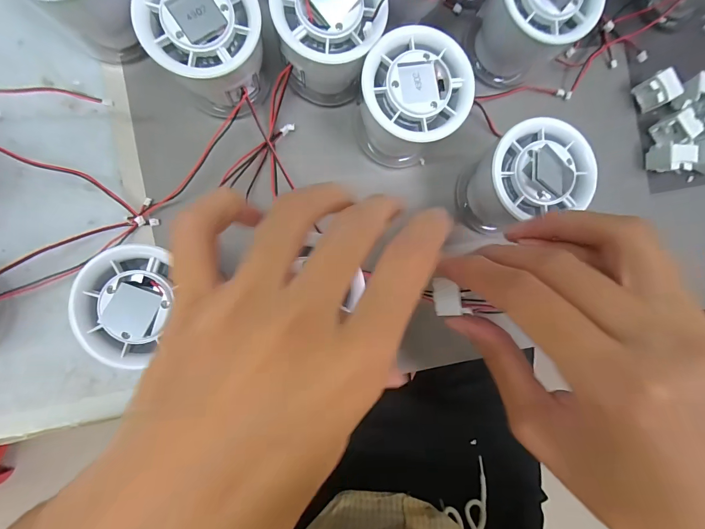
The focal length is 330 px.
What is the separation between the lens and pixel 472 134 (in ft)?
0.746

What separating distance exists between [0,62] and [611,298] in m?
0.337

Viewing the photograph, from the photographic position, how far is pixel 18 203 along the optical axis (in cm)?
20.1

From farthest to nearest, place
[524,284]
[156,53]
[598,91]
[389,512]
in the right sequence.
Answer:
[389,512]
[598,91]
[156,53]
[524,284]

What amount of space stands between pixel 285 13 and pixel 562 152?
16.1cm

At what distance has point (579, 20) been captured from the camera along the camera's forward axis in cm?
18.2

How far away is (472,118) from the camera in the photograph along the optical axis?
22.8 cm

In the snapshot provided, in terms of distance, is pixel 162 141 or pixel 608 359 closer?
pixel 608 359

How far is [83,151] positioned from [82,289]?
10.3cm

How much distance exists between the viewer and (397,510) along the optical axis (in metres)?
0.326

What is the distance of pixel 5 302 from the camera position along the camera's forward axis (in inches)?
7.46

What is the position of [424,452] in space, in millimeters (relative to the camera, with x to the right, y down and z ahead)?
(80, 208, 366)

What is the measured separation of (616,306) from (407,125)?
0.125 metres

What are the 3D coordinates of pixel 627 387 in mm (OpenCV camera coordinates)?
(81, 36, 97)

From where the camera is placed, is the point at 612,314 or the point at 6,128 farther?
the point at 6,128

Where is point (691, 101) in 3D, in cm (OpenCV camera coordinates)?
(23.2, -11.2, 22.6)

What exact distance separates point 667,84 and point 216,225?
297 millimetres

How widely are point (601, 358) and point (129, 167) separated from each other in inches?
9.84

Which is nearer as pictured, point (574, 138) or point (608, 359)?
point (608, 359)

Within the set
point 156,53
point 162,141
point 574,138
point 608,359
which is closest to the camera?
point 608,359

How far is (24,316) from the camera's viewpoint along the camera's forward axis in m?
0.197

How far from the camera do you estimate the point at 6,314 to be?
0.191 m

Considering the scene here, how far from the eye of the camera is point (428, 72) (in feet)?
0.552
